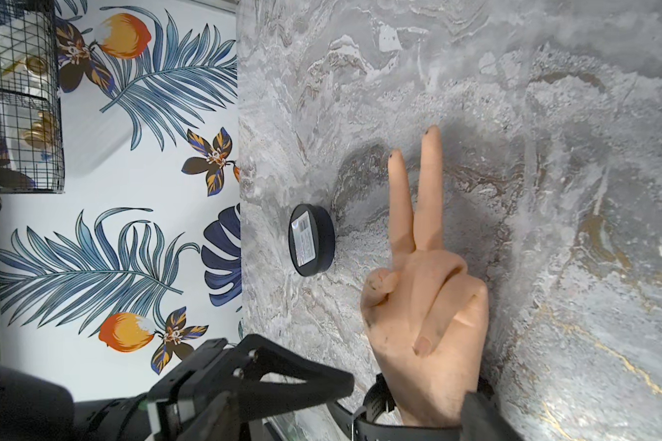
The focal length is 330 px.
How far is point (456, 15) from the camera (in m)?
0.234
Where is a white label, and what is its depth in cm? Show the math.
Position in the image: (301, 225)
Opposite edges: (299, 216), (307, 262)
Size in pixels = √((307 - 299)² + (262 - 216)²) = 47 px
True size ≈ 5.2 cm
Depth = focal length × true size / size in pixels = 330 × 5.2 / 47 = 36.5 cm
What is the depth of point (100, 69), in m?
0.579
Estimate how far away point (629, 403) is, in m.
0.161
